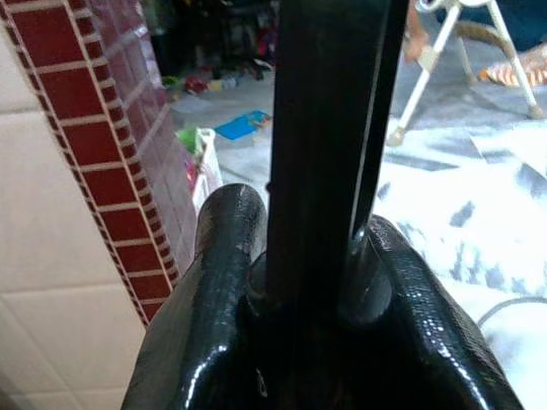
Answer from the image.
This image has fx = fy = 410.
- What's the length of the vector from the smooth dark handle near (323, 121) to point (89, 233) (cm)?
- Approximately 47.1 cm.
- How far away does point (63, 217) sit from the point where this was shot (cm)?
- Approximately 46.0 cm.
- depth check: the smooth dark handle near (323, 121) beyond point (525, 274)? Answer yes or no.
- No.
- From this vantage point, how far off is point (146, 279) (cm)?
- Approximately 50.9 cm.
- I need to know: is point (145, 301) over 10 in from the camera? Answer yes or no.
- Yes.
